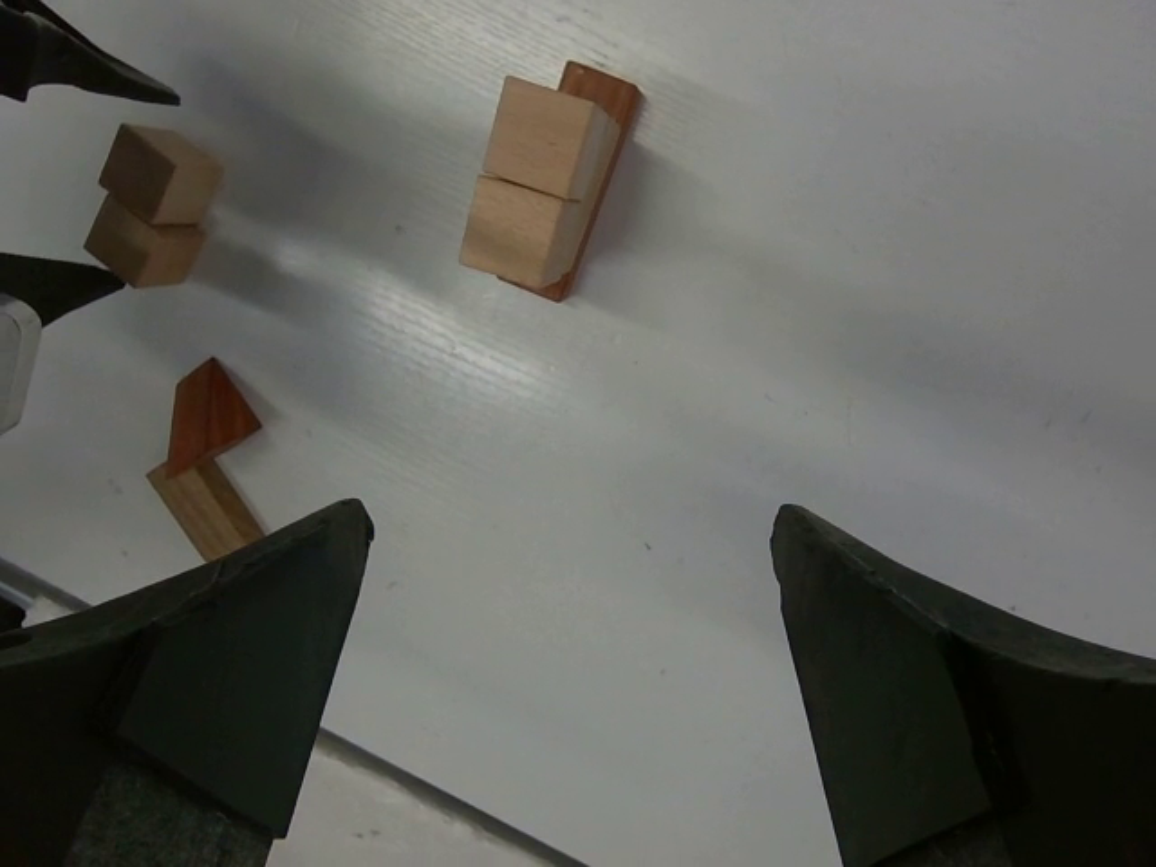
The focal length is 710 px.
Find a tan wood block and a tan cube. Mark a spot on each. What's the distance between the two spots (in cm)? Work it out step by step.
Tan wood block: pixel (551, 134), depth ≈ 22.1 cm
Tan cube: pixel (158, 172), depth ≈ 29.6 cm
Difference in the image plane ≈ 17.1 cm
Depth difference = 29.6 - 22.1 = 7.5 cm
Distance = sqrt(difference in the image plane^2 + depth difference^2) = sqrt(17.1^2 + 7.5^2) = 18.7 cm
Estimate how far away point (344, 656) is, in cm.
38.8
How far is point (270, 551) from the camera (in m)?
0.110
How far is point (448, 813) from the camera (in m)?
0.403
